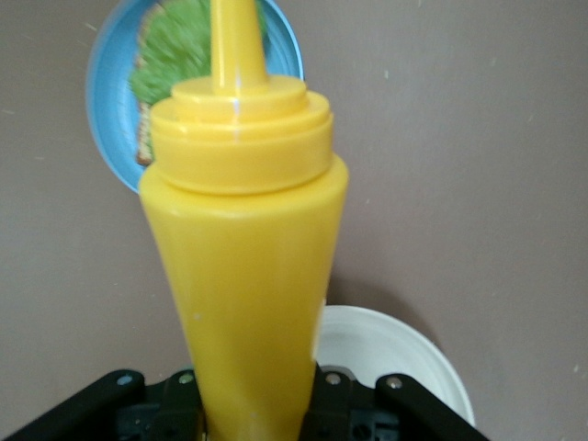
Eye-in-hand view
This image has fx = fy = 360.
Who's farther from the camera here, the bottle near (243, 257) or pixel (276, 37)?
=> My answer is pixel (276, 37).
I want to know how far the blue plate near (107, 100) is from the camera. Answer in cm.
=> 31.1 centimetres, roughly.
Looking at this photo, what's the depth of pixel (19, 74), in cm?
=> Maybe 34.8 centimetres.
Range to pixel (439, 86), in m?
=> 0.277 metres from the camera.
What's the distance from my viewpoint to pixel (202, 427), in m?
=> About 0.091 metres.
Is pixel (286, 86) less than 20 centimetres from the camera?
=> yes
